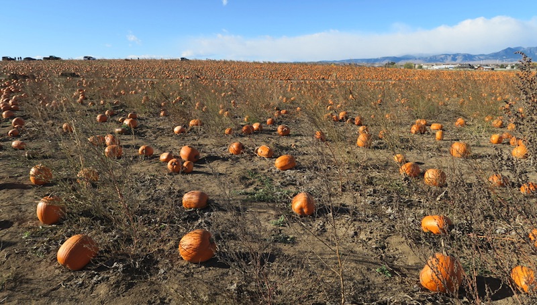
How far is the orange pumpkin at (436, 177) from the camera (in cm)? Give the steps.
Edges: (423, 177), (446, 177)
Actual size: about 32.4 cm
Size in pixels = 446 - 423 = 23 px
Focal length: about 280 px
Distance = focal length * actual size / size in pixels = 280 * 32.4 / 23 = 394.4 cm
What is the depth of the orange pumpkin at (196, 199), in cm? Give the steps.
Edges: (181, 199), (208, 199)
Actual size: about 36.8 cm
Size in pixels = 208 - 181 = 27 px
Distance = focal length * actual size / size in pixels = 280 * 36.8 / 27 = 381.6 cm
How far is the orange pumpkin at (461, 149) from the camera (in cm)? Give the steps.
Edges: (449, 149), (470, 149)
Actual size: about 36.2 cm
Size in pixels = 470 - 449 = 21 px
Distance = focal length * actual size / size in pixels = 280 * 36.2 / 21 = 482.7 cm
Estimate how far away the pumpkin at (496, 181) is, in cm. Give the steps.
Edges: (488, 177), (508, 184)
Actual size: about 27.6 cm
Size in pixels = sqrt((508 - 488)^2 + (184 - 177)^2) = 21 px
Distance = focal length * actual size / size in pixels = 280 * 27.6 / 21 = 368.0 cm
